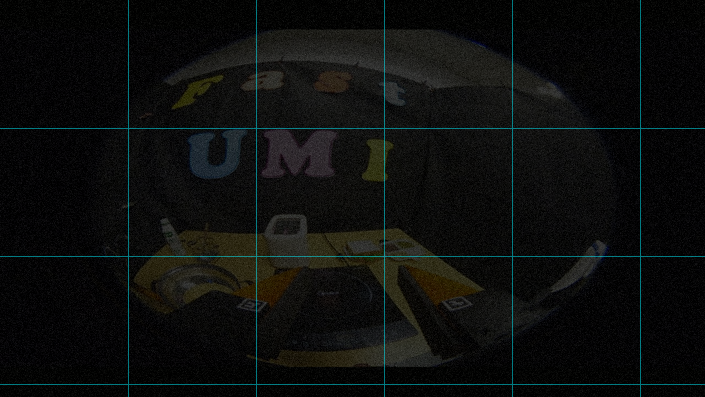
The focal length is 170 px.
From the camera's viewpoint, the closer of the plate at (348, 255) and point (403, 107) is the plate at (348, 255).
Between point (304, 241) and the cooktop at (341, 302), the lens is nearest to the cooktop at (341, 302).
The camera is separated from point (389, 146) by 35.6 inches.
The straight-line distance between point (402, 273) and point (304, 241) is 14.7 inches.
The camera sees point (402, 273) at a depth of 5.1 inches.
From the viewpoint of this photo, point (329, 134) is 30.1 inches away.
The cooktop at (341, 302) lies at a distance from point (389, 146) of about 36.4 inches.
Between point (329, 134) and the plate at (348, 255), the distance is 25.9 inches.
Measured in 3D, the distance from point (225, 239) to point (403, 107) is 54.2 inches.
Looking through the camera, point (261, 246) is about 25.1 inches away.
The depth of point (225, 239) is 25.1 inches.
